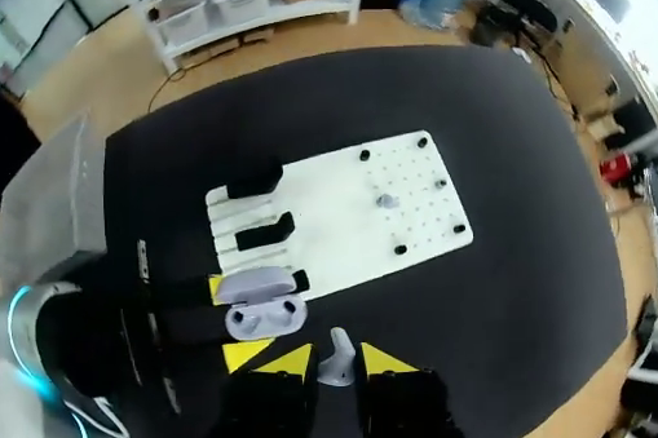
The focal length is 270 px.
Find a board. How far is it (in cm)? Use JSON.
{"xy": [375, 239], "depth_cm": 30.5}
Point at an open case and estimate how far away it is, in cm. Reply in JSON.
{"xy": [261, 310], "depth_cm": 15.5}
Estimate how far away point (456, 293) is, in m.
0.308
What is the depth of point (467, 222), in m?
0.316
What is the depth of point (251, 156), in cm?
31.6
